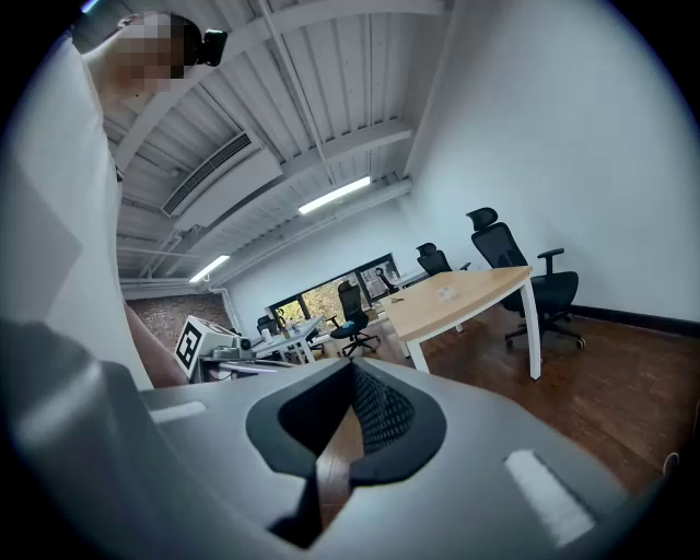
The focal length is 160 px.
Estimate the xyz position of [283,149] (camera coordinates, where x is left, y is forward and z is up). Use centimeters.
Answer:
(86.1, 171.5, 165.3)

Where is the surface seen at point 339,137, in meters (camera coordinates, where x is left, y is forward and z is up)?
(0.157, 1.852, 1.926)

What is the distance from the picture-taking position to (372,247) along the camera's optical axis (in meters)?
3.75

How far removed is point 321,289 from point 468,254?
10.451 ft

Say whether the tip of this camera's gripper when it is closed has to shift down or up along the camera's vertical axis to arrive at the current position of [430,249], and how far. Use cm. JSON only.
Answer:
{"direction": "up", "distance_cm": 43.7}

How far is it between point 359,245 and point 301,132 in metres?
2.54

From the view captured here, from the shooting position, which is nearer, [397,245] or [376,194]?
[376,194]

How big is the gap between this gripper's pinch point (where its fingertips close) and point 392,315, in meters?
0.97

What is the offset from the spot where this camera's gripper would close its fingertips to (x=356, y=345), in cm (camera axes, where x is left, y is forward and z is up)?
(-8.4, 237.7, -99.6)

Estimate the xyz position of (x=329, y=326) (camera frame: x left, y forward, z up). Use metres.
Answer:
(0.515, 3.879, -1.166)

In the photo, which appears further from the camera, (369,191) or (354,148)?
(369,191)

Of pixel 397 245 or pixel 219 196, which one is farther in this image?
pixel 397 245

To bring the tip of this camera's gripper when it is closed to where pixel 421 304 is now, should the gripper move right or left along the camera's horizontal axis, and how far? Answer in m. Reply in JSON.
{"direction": "right", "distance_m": 0.447}

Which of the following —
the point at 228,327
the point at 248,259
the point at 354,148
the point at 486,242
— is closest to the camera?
the point at 486,242

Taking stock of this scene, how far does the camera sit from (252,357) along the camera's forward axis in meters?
0.21

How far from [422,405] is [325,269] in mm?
3861

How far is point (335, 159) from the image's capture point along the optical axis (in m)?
1.92

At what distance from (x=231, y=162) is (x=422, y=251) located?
255.8cm

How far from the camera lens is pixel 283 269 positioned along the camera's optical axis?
3934 millimetres

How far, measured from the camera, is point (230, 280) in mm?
4043

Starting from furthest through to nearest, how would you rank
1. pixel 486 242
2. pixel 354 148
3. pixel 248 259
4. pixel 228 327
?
pixel 228 327, pixel 248 259, pixel 354 148, pixel 486 242

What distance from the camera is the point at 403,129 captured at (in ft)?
5.80

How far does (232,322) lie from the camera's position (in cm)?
393.0

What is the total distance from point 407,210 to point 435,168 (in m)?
1.29

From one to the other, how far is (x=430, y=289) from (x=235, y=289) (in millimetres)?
4751

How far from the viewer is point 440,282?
51.66 inches

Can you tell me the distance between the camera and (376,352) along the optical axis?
215.3 cm
